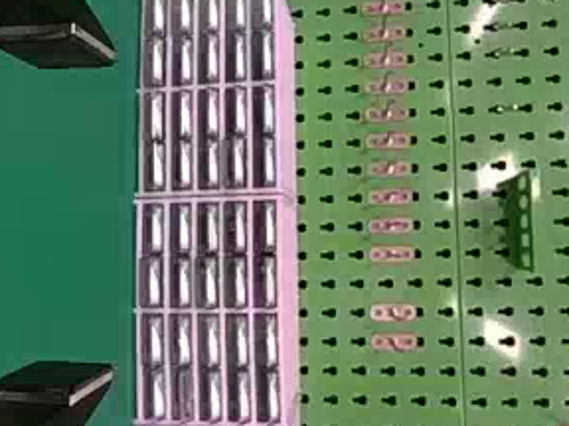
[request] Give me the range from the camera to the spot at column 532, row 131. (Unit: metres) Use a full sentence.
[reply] The z-distance from the camera to the spot at column 532, row 131 is 0.70 m.
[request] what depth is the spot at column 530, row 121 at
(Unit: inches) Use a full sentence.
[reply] From the viewpoint of this photo, the spot at column 530, row 121 is 28 in away.
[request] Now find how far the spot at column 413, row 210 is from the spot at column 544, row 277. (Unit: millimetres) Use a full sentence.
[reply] The segment joining the spot at column 544, row 277 and the spot at column 413, row 210 has a length of 242 mm.
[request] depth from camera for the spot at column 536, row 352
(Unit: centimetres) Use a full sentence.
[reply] The depth of the spot at column 536, row 352 is 67 cm.
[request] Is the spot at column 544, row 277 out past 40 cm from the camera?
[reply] yes
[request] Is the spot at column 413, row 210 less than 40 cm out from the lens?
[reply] no
